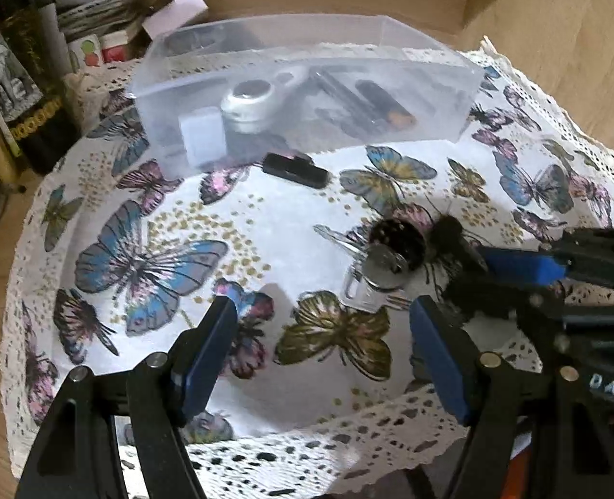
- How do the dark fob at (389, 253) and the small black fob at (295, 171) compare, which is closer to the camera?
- The dark fob
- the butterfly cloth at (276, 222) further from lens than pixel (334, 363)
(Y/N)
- Y
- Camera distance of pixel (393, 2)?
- 31.8 centimetres
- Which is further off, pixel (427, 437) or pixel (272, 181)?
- Pixel (272, 181)
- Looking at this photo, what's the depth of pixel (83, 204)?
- 17.0 centimetres
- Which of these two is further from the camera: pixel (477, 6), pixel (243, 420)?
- Pixel (477, 6)
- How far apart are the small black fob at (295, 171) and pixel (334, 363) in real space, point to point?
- 12.1 centimetres
